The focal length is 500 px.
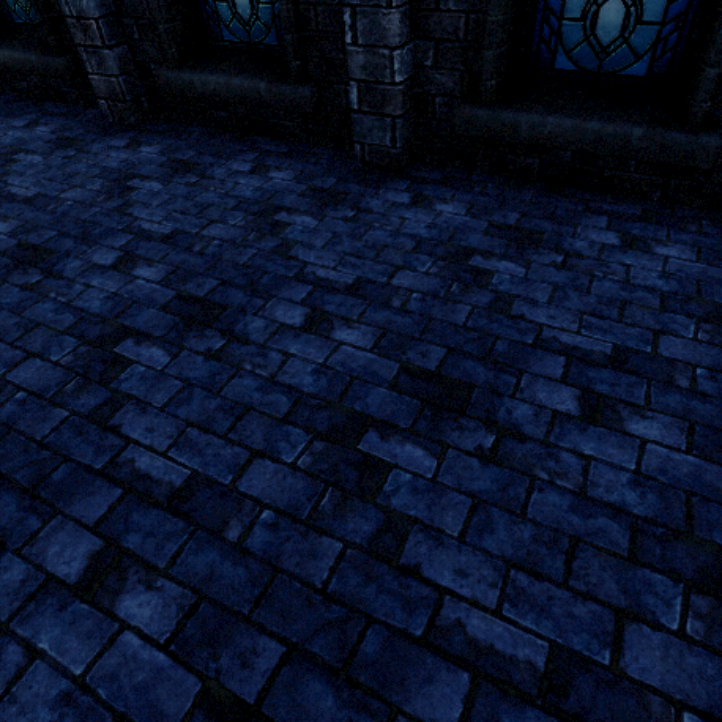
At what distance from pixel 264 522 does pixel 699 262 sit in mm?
2905

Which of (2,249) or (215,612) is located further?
(2,249)

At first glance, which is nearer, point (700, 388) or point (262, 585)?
point (262, 585)

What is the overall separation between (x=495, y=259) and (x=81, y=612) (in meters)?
2.70

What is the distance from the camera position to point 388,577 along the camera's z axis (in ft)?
6.10

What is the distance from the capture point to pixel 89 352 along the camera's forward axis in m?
2.80

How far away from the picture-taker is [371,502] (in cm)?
206

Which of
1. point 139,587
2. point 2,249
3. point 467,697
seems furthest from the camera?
point 2,249

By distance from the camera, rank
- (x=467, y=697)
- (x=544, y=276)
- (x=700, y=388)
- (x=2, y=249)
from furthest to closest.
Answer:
(x=2, y=249)
(x=544, y=276)
(x=700, y=388)
(x=467, y=697)

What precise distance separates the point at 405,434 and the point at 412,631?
30.7 inches

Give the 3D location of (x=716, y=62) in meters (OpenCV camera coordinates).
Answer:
(2.07, -1.74, 2.71)

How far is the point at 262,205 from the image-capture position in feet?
12.5

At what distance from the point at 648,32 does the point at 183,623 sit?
4.08 m

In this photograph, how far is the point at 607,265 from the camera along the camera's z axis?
3018 mm

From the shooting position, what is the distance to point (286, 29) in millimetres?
3807

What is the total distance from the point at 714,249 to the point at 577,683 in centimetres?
273

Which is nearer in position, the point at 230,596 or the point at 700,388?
the point at 230,596

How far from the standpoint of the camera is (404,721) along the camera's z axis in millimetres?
1579

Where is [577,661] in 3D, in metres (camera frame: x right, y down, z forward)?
(0.69, 0.94, 1.64)

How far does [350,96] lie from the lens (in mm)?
3778

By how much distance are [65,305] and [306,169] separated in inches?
84.8

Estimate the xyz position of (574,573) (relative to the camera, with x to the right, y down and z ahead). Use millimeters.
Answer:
(758, 740, 1817)

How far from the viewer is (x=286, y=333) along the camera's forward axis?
2791 millimetres
